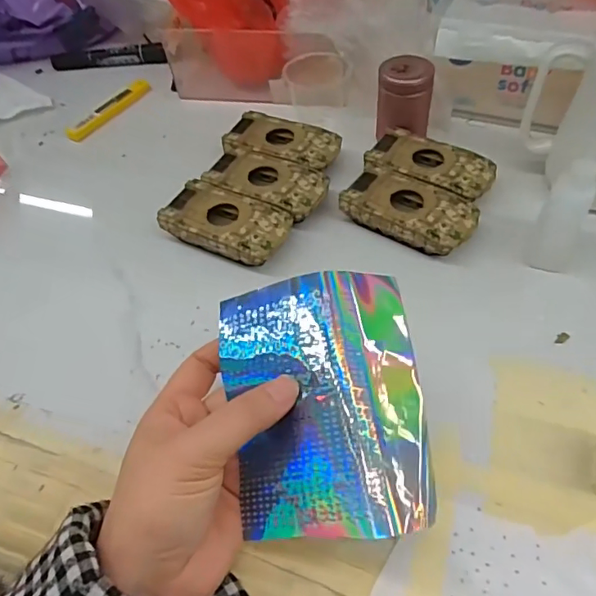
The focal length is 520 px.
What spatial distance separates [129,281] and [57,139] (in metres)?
0.221

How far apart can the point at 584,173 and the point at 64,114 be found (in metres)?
0.479

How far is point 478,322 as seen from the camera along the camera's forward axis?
342 mm

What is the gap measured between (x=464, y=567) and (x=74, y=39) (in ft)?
2.109

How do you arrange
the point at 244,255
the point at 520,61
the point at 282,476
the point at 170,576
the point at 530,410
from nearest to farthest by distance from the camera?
the point at 170,576 < the point at 282,476 < the point at 530,410 < the point at 244,255 < the point at 520,61

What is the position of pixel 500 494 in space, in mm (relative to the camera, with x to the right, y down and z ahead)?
(108, 104, 275)

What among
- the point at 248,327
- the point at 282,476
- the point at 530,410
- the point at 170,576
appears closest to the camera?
the point at 170,576

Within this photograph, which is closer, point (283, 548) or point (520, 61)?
point (283, 548)

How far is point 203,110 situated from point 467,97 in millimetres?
250

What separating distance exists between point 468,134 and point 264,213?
0.694ft

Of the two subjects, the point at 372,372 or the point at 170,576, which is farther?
the point at 372,372

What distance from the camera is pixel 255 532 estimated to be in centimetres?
24.6

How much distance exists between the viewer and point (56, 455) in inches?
12.01

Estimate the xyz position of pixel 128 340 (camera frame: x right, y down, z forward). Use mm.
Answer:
(-115, 29, 351)

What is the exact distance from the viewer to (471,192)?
389 millimetres

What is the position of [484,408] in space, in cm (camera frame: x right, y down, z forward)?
(11.0, 6.6, 30.6)

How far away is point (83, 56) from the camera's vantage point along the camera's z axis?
1.883ft

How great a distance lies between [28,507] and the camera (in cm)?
28.0

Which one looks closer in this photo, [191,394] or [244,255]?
[191,394]

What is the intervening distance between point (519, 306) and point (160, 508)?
0.255 meters

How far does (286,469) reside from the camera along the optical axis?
0.242 meters

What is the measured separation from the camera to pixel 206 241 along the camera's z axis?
0.377 metres

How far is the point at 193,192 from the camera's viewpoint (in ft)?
1.314
